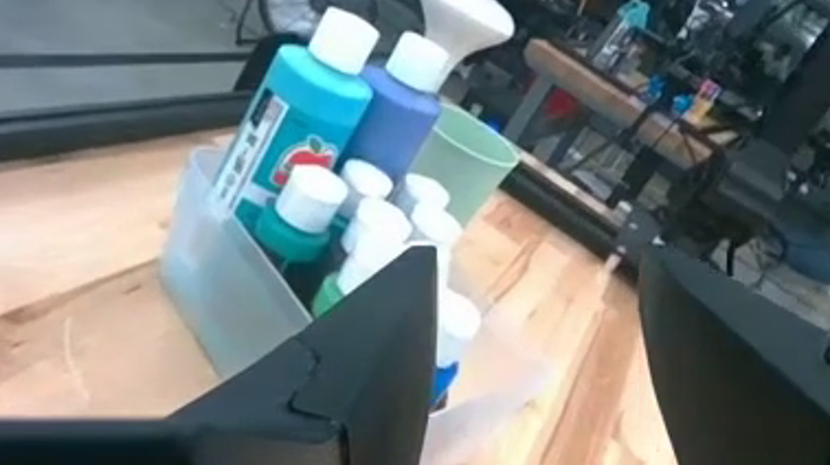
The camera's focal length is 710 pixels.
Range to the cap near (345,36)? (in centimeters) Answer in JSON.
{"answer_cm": 32.9}
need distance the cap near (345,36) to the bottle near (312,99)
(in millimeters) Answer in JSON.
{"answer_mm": 33}
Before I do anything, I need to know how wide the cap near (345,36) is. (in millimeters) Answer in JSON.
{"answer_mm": 27}
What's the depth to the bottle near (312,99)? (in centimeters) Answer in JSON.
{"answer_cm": 32.5}
